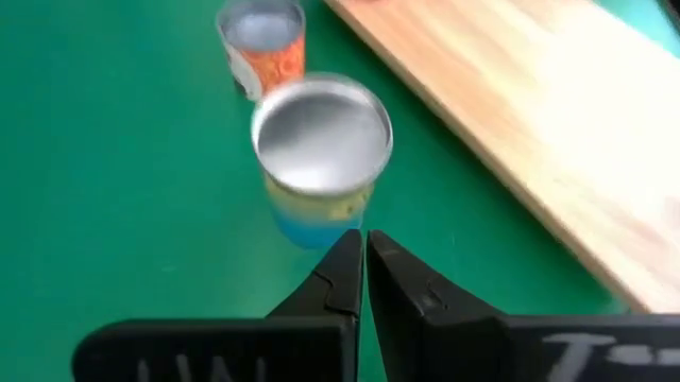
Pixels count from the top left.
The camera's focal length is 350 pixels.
the silver lid @ x=322, y=138 separation from fingertips:
7 centimetres
